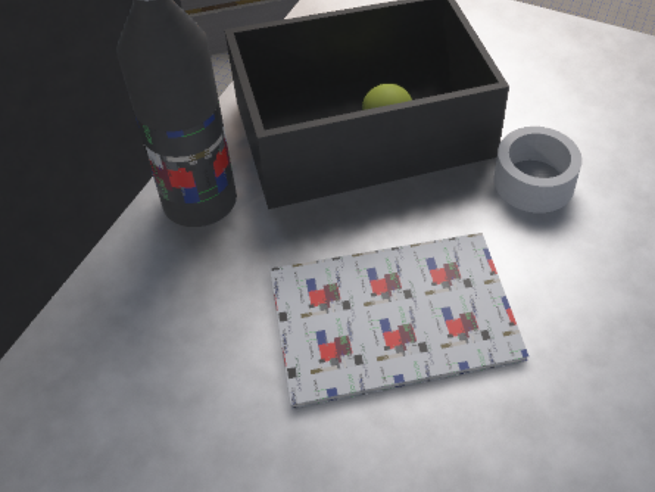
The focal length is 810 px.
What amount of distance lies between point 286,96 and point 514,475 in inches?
23.06

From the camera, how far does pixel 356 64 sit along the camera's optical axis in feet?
3.588

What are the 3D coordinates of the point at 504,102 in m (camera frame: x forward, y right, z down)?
(0.947, 0.211, -0.172)

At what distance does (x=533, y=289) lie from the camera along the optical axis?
0.895 meters

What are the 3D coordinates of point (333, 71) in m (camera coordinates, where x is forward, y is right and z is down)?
(1.093, 0.007, -0.237)

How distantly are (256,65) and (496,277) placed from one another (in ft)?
1.377

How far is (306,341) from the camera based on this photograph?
85.9 cm

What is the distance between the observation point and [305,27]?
3.365ft

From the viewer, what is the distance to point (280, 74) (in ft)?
3.527

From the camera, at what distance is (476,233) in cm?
93.7

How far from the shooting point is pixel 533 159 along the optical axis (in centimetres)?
101.6

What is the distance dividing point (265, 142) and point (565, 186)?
1.160 feet

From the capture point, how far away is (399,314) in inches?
34.37

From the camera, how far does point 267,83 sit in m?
1.081

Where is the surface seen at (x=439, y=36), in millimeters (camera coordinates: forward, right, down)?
(1091, 153, -289)

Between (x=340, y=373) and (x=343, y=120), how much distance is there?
27.7cm
